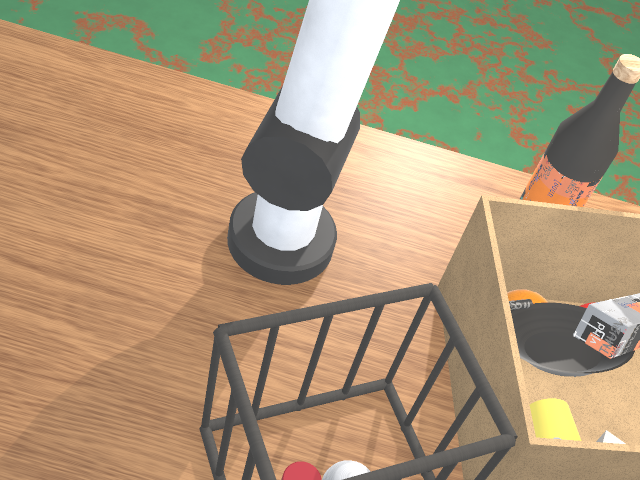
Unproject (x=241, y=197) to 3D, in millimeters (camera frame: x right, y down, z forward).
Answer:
(-103, -56, 1067)

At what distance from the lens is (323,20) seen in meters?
0.735

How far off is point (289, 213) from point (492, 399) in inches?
13.16

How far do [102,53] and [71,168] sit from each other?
242mm

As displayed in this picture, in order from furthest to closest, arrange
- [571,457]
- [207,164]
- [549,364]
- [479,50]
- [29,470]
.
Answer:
[479,50], [207,164], [549,364], [29,470], [571,457]

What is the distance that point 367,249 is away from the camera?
1048 millimetres

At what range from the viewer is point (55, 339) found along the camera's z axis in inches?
34.76

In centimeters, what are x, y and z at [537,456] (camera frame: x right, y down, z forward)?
(19.6, 19.5, 72.8)

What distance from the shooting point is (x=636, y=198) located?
2.243m

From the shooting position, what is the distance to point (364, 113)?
226.7 cm

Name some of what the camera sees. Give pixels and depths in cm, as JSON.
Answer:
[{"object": "bottle", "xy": [584, 143], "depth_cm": 94.6}]

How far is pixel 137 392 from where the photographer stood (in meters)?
0.860

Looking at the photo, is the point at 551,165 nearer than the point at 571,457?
No

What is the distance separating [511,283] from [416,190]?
20.1 centimetres

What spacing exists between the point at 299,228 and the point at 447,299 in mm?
202

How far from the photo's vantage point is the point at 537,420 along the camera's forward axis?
34.13 inches

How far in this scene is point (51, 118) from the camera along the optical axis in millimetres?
1097

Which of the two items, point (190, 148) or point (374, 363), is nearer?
point (374, 363)
